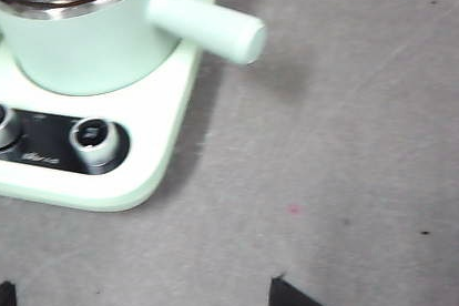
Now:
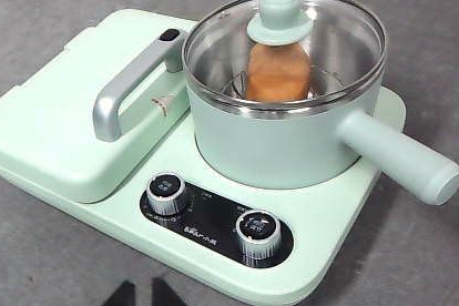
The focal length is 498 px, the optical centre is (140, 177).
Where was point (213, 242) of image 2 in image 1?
[55, 161]
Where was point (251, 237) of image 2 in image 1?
[89, 146]
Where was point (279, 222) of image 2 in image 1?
[113, 124]
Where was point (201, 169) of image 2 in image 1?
[28, 91]
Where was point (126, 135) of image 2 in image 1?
out of view
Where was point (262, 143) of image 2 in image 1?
[75, 47]
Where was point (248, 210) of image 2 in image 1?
[81, 120]
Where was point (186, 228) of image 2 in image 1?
[25, 155]
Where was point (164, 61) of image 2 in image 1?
out of view
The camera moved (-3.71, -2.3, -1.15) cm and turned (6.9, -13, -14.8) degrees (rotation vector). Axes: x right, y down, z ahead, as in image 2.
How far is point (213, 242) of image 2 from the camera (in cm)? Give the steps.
In image 1: (55, 161)
Lens distortion: small
With the camera's turn undone = (55, 161) rotated by (-6.9, 13, 14.8) degrees = (167, 214)
Shift in x = 167 - 213 = -46 px
Pixels from centre = 167 - 140 = 27 px
Depth = (focal length * move right - pixels from centre * move ahead) / shift = (498 * (-3.71) - 27 * (-1.15)) / (-46) = (-1847.58 - (-31.05)) / (-46) = -1816.53 / (-46) = 39.5 cm
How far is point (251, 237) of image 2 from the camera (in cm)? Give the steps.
In image 1: (89, 146)
Lens distortion: small
With the camera's turn undone = (89, 146) rotated by (-6.9, 13, 14.8) degrees = (203, 208)
Shift in x = 203 - 251 = -48 px
Pixels from centre = 203 - 140 = 63 px
Depth = (focal length * move right - pixels from centre * move ahead) / shift = (498 * (-3.71) - 63 * (-1.15)) / (-48) = (-1847.58 - (-72.45)) / (-48) = -1775.13 / (-48) = 37.0 cm
